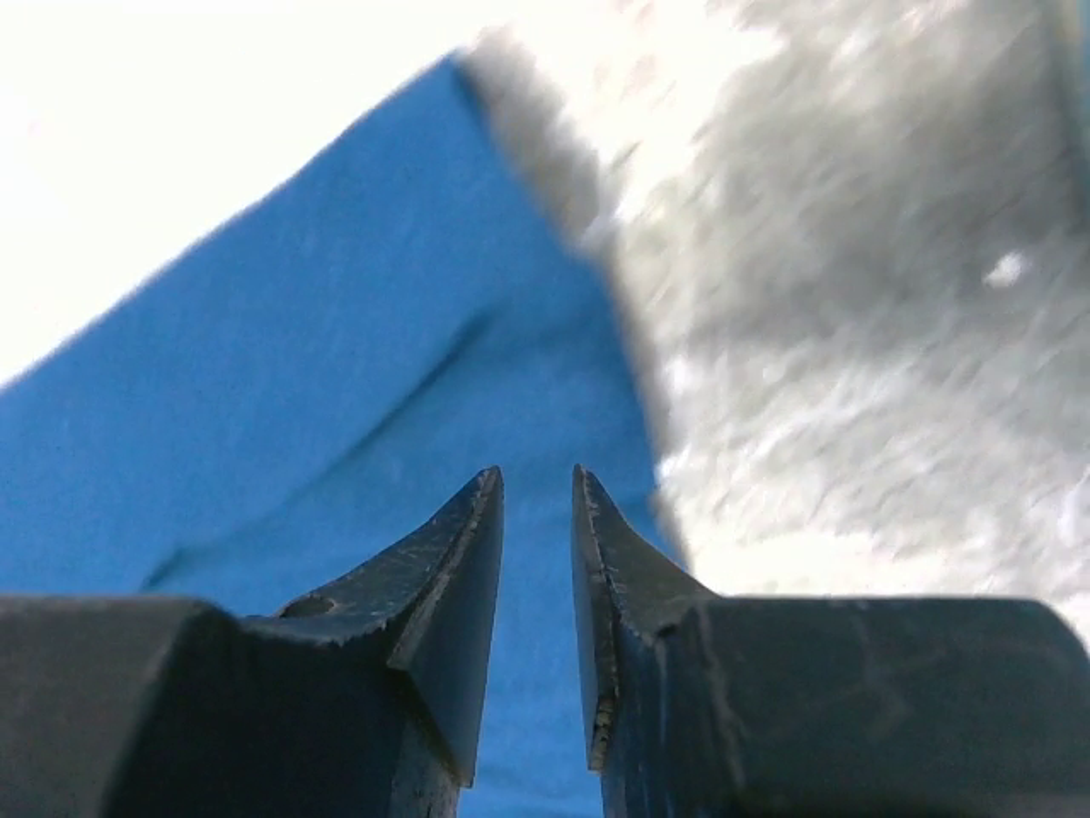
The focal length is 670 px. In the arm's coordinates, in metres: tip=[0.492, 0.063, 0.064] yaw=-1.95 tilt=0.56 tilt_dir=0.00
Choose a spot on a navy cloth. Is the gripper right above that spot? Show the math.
Navy cloth: at (387, 331)
Going straight down, the gripper lands at: (580, 412)
Error right in the picture ≈ -0.056 m
Error up in the picture ≈ 0.022 m
Picture right, in the arm's axes = (cos(yaw), sin(yaw)) = (cos(-1.95), sin(-1.95)) = (-0.370, -0.929)
Picture up, in the arm's axes = (-sin(yaw), cos(yaw)) = (0.929, -0.370)
Move = error right · picture right + error up · picture up = -0.056 · (-0.370, -0.929) + 0.022 · (0.929, -0.370) = (0.041, 0.044) m
New position = tip + move = (0.492, 0.063) + (0.041, 0.044) = (0.533, 0.107) m
Distance to move = √(0.041² + 0.044²) = 0.060 m
Lined up (within 0.02 m)? 0.060 ≥ 0.02, so no
